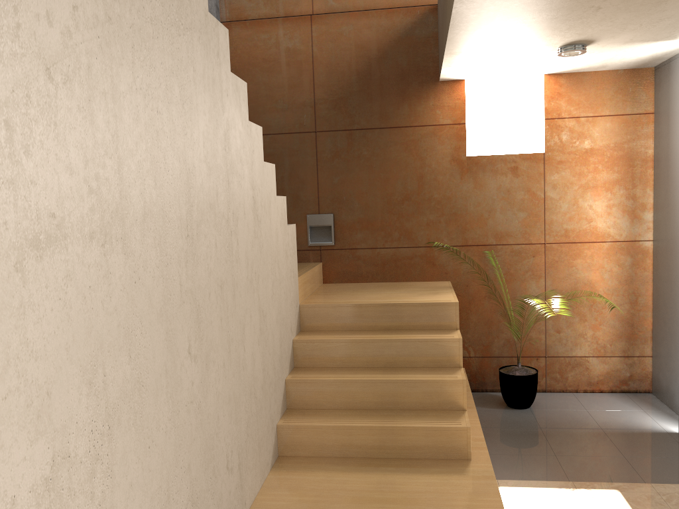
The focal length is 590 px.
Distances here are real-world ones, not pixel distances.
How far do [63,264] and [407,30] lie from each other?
3.95 meters

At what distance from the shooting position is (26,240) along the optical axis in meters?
1.22

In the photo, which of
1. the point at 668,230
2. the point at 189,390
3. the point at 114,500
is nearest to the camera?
the point at 114,500

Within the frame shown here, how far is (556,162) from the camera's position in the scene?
15.1 ft

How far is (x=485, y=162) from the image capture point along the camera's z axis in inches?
184

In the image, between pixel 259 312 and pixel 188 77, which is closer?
pixel 188 77

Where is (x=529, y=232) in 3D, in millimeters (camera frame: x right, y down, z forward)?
(1509, -171, 4669)

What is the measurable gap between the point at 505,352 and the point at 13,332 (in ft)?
13.7

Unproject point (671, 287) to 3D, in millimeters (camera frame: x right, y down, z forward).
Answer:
(2393, 241, 4240)

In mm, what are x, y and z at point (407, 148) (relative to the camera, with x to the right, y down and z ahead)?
(547, -857, 4736)

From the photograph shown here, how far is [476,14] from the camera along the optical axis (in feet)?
9.87

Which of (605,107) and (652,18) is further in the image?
(605,107)

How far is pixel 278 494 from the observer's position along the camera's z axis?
2.82 m

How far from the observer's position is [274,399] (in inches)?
127

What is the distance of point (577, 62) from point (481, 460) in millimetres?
2854

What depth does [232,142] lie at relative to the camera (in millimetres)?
2595

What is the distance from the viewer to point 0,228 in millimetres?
1141

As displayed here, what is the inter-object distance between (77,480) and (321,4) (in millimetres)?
4327

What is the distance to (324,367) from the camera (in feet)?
12.1

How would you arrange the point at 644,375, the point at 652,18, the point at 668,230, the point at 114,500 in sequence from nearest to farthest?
the point at 114,500 → the point at 652,18 → the point at 668,230 → the point at 644,375

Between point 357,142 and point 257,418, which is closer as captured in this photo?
point 257,418

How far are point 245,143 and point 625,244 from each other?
3250 millimetres

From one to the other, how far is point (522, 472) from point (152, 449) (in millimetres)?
2409
